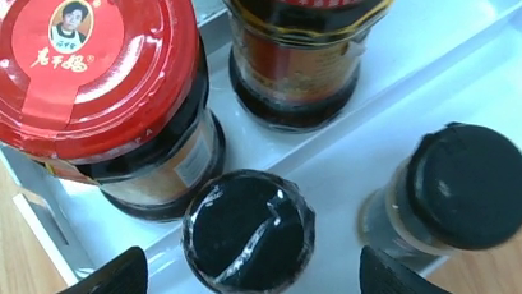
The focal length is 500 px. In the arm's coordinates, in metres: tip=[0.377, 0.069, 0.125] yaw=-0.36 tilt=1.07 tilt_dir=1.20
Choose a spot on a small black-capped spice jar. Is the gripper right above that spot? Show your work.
Small black-capped spice jar: pixel (250, 221)
Where the gripper would land: (253, 264)
Error right in the image ~ -0.001 m
Error up in the image ~ 0.014 m
Image right, in the arm's axes = (cos(yaw), sin(yaw)) = (cos(-0.36), sin(-0.36)) = (0.936, -0.352)
Image up, in the arm's axes = (-sin(yaw), cos(yaw)) = (0.352, 0.936)
Move = error right * image right + error up * image up = -0.001 * (0.936, -0.352) + 0.014 * (0.352, 0.936) = (0.004, 0.013) m
Goal = tip + move = (0.377, 0.069) + (0.004, 0.013) = (0.381, 0.082) m
Length of the move = sqrt(0.004**2 + 0.013**2) = 0.014 m
Lined up (within 0.02 m)? 0.014 < 0.02, so yes
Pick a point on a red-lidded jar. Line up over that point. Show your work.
Red-lidded jar: pixel (79, 58)
Where the gripper would land: (253, 264)
Error right in the image ~ -0.045 m
Error up in the image ~ 0.051 m
Image right, in the arm's axes = (cos(yaw), sin(yaw)) = (cos(-0.36), sin(-0.36)) = (0.936, -0.352)
Image up, in the arm's axes = (-sin(yaw), cos(yaw)) = (0.352, 0.936)
Move = error right * image right + error up * image up = -0.045 * (0.936, -0.352) + 0.051 * (0.352, 0.936) = (-0.024, 0.064) m
Goal = tip + move = (0.377, 0.069) + (-0.024, 0.064) = (0.353, 0.133) m
Length of the move = sqrt((-0.024)**2 + 0.064**2) = 0.068 m
Lined up before the move (within 0.02 m)? 0.068 >= 0.02, so no
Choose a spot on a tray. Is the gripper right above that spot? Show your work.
Tray: pixel (485, 42)
Where the gripper would land: (253, 264)
Error right in the image ~ 0.129 m
Error up in the image ~ 0.128 m
Image right, in the arm's axes = (cos(yaw), sin(yaw)) = (cos(-0.36), sin(-0.36)) = (0.936, -0.352)
Image up, in the arm's axes = (-sin(yaw), cos(yaw)) = (0.352, 0.936)
Move = error right * image right + error up * image up = 0.129 * (0.936, -0.352) + 0.128 * (0.352, 0.936) = (0.166, 0.074) m
Goal = tip + move = (0.377, 0.069) + (0.166, 0.074) = (0.543, 0.143) m
Length of the move = sqrt(0.166**2 + 0.074**2) = 0.182 m
Lined up (within 0.02 m)? 0.182 >= 0.02, so no
